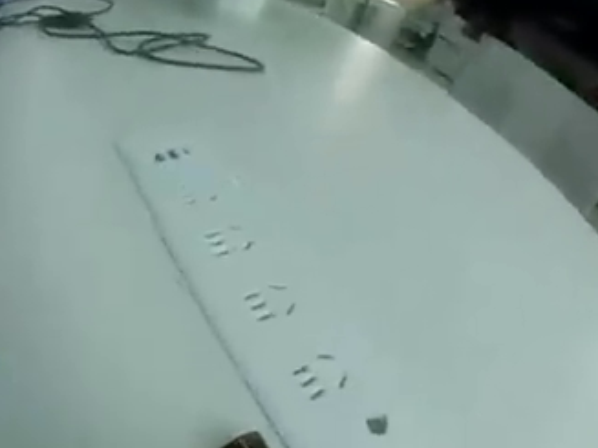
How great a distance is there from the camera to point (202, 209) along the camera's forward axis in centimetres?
21.5

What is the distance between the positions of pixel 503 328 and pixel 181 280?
204 millimetres

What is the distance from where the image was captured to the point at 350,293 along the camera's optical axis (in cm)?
20.2

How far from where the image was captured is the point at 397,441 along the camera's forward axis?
0.474 feet

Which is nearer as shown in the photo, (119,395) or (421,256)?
(119,395)

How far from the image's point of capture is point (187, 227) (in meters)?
0.201

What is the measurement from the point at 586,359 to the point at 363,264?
0.707 feet

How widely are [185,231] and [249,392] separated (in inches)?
3.70

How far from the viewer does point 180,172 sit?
0.235 metres

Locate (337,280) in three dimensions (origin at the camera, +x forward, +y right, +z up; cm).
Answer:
(20.6, 2.1, -3.0)

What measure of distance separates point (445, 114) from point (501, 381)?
1.517 feet

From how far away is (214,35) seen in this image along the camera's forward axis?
1.634ft

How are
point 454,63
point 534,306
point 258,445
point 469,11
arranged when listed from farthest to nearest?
1. point 469,11
2. point 454,63
3. point 534,306
4. point 258,445

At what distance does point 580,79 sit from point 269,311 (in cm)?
437.3

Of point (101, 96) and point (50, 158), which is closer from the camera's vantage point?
point (50, 158)

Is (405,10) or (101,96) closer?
(101,96)

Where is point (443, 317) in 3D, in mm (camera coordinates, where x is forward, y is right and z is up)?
(213, 86, -52)

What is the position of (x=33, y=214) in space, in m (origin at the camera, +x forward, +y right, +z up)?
(0.176, -0.142, 0.014)

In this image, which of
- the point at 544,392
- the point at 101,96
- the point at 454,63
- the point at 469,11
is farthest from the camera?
the point at 469,11

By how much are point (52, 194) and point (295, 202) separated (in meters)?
0.149

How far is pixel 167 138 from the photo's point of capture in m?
0.262

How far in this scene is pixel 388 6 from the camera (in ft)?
12.036

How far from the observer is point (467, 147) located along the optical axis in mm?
473
